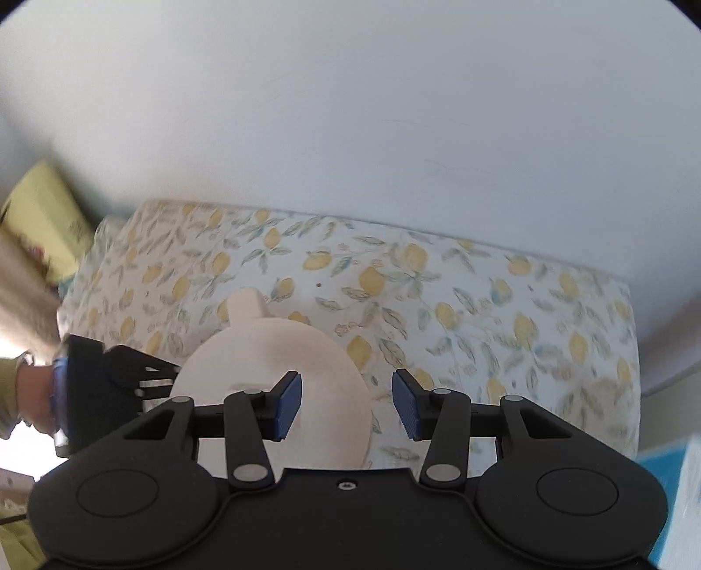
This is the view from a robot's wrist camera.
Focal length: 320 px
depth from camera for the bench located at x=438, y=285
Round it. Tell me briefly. The range from the camera to the bench located at x=438, y=285 is 18in.
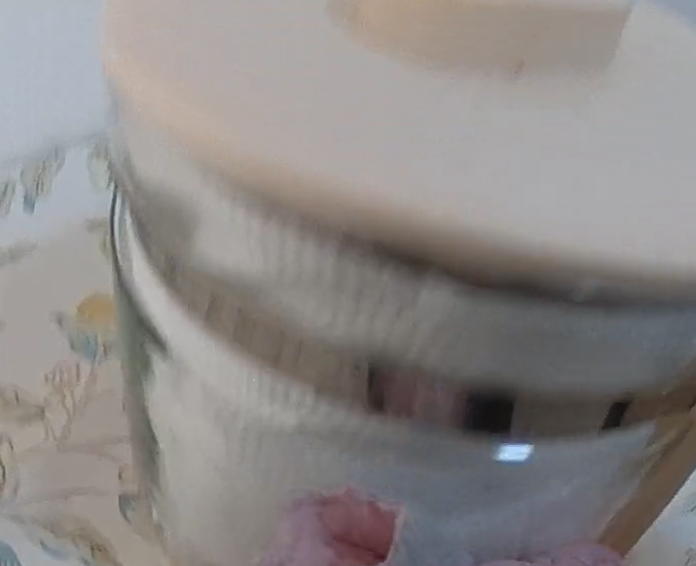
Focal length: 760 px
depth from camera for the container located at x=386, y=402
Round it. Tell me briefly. The range from the camera to the container located at x=386, y=402 is 4in.
